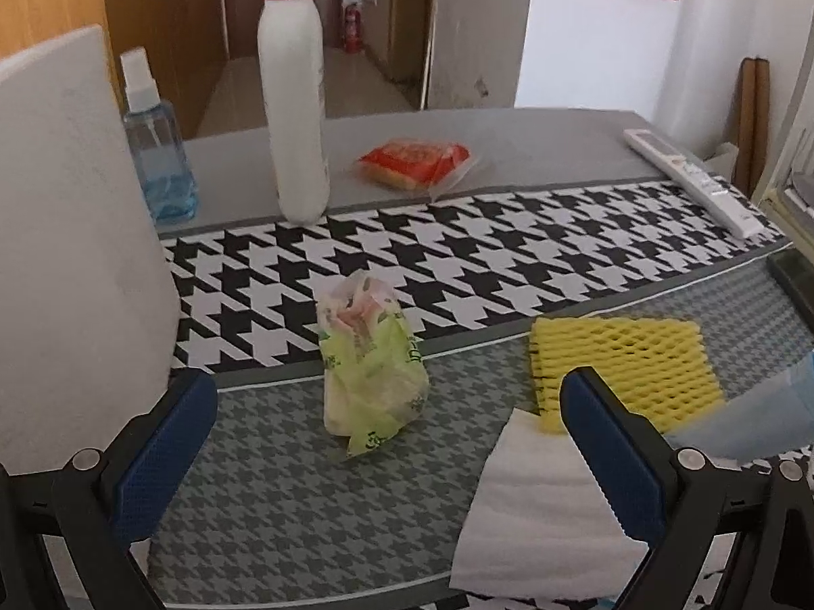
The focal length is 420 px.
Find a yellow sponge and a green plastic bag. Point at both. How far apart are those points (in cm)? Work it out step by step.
Yellow sponge: at (652, 363), depth ≈ 17.9 cm
Green plastic bag: at (374, 377), depth ≈ 15.6 cm
Difference across the image ≈ 14.3 cm
Depth difference = 17.9 - 15.6 = 2.3 cm
Distance = √(difference across the image² + depth difference²) = √(14.3² + 2.3²) = 14.5 cm
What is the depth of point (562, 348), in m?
0.189
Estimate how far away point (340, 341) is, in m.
0.177
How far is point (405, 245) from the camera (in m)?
0.268
